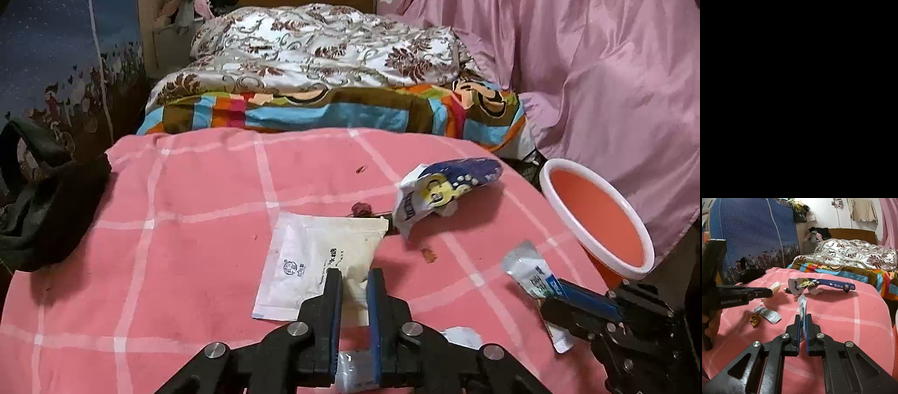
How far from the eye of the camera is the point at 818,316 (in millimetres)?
153

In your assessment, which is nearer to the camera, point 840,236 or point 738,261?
point 738,261

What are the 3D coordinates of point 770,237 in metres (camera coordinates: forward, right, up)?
(1.007, -0.388, 0.763)

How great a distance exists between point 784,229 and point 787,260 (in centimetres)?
54.5

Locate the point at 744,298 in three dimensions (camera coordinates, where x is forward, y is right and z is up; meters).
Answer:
(0.119, -0.080, -0.005)

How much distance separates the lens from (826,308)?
16.8 centimetres

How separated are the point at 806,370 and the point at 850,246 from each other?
1.30m

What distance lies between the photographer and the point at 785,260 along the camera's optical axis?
4.455ft

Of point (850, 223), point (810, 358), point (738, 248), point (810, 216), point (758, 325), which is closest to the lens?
point (810, 358)

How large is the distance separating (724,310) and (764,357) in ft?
0.81

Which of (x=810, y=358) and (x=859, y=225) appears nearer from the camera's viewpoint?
(x=810, y=358)

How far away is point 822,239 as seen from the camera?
1.84 meters

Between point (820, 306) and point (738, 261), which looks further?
point (738, 261)

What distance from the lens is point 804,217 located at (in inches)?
61.87

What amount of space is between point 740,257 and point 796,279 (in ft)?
2.88

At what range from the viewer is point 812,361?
0.324 ft

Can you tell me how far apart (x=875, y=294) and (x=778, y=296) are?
0.864ft

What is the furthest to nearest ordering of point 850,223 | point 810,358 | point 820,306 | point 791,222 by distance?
point 850,223 → point 791,222 → point 820,306 → point 810,358

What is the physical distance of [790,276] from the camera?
1.132 ft

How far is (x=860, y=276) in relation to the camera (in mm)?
494

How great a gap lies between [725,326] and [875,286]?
72.7 centimetres

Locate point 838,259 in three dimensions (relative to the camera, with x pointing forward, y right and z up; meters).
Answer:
(0.768, 0.353, 0.341)

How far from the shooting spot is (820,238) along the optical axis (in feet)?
5.96
